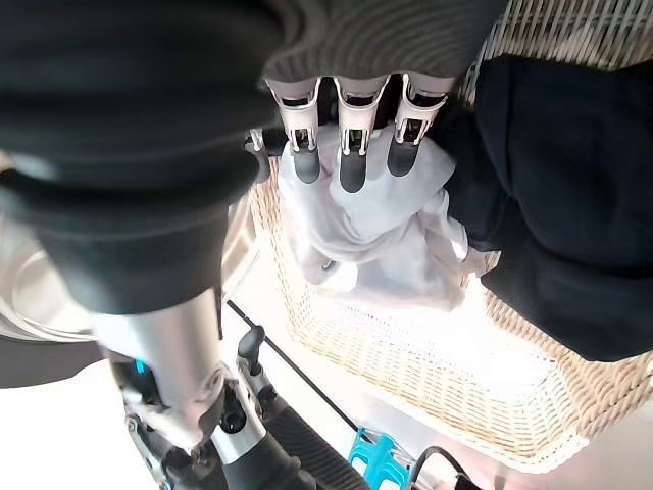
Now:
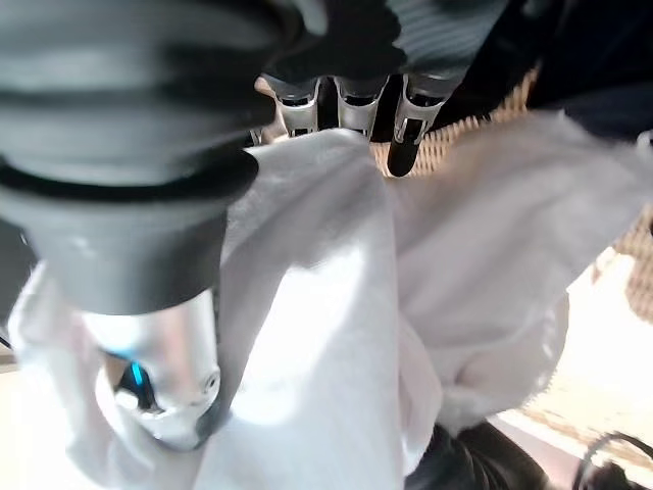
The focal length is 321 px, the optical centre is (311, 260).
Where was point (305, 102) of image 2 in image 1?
on the gripper
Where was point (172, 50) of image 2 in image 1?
on the gripper
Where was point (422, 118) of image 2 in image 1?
on the gripper
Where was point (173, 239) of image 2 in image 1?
on the gripper
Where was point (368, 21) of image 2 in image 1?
on the gripper
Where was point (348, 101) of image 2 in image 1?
on the gripper
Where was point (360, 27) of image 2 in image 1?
on the gripper
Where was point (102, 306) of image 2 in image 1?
on the gripper
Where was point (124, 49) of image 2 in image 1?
on the gripper
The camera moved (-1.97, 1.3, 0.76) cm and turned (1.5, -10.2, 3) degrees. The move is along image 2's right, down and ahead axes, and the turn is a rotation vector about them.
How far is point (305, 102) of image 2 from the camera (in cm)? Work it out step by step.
In image 1: it moves with the camera, so can't triangulate
Depth by eye: about 11.0 cm
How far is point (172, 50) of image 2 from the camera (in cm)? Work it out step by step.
In image 1: it moves with the camera, so can't triangulate
Depth by eye: about 4.2 cm
